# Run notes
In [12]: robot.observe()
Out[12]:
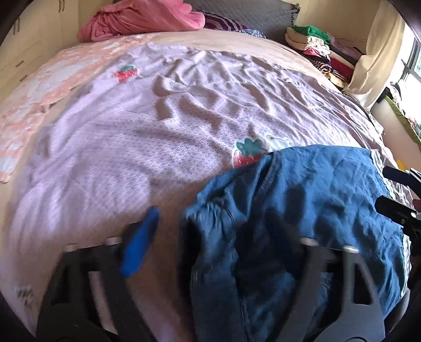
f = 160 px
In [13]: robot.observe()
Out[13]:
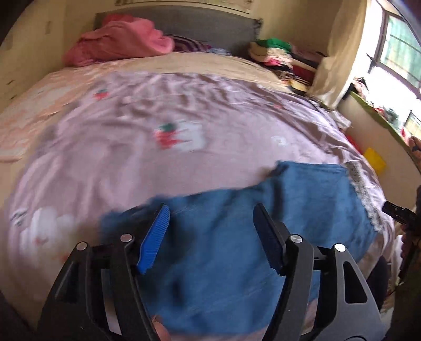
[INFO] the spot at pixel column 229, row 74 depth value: 76cm
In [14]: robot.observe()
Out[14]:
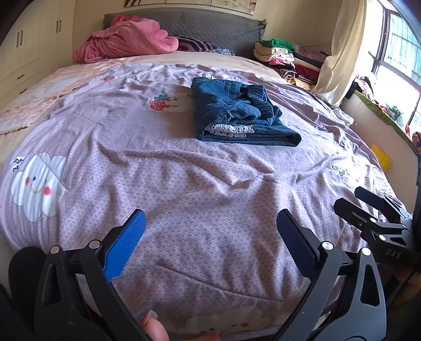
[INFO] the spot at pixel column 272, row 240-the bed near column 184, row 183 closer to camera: the spot at pixel column 272, row 240
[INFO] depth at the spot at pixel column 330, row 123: 38cm
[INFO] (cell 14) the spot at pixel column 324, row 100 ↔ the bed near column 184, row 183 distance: 181cm
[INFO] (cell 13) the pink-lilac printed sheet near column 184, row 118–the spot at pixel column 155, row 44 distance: 112cm
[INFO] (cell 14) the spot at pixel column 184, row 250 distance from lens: 13cm
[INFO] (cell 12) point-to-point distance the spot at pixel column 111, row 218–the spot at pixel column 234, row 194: 10cm
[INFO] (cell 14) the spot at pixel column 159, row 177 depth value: 17cm
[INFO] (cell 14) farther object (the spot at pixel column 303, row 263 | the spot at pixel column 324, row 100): the spot at pixel column 324, row 100
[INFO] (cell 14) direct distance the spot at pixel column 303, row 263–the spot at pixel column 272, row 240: 8cm
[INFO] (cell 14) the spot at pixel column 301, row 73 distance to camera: 134cm
